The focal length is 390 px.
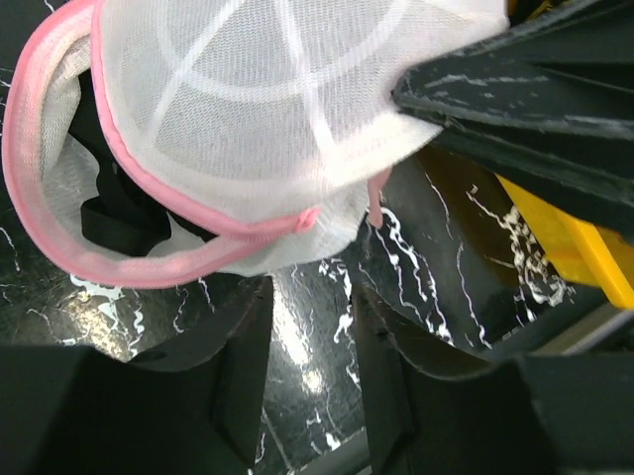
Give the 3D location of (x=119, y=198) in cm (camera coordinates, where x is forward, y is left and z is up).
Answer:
(15.2, 7.9, 1.7)

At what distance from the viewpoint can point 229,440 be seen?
0.258 ft

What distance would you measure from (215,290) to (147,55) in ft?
0.507

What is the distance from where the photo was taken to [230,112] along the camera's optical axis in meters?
0.112

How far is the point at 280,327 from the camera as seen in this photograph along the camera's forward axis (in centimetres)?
25.6

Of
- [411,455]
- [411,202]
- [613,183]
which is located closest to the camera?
[411,455]

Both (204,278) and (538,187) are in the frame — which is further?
(204,278)

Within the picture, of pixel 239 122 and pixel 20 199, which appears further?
pixel 20 199

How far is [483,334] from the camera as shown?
304 mm

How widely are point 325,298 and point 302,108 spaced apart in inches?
6.84

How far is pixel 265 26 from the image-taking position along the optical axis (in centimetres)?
10.8

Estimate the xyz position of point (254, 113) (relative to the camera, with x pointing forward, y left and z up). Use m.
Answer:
(0.111, 0.019, 0.037)

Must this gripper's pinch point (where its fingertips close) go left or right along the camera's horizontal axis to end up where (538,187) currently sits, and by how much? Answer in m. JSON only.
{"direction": "right", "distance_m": 0.068}

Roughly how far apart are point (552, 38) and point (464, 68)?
2.6 cm

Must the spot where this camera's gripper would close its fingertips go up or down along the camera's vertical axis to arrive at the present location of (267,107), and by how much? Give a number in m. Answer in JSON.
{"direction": "up", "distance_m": 0.058}

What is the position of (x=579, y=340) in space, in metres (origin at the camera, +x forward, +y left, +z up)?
(0.332, -0.226, -0.087)

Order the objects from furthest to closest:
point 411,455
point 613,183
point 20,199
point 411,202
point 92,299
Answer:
point 411,202 → point 92,299 → point 20,199 → point 613,183 → point 411,455

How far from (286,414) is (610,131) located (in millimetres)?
239

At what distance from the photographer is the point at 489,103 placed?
0.102 m

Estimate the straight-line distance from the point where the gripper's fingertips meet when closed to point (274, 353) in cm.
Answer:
12.3

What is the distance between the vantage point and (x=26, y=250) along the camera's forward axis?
0.213 meters

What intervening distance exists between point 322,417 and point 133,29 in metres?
0.246

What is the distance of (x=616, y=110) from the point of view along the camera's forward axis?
96 millimetres

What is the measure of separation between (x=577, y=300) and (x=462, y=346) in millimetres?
123

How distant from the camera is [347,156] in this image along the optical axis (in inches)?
4.36

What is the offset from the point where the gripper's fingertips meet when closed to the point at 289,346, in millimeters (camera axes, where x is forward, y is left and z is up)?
(109, 17, -51)
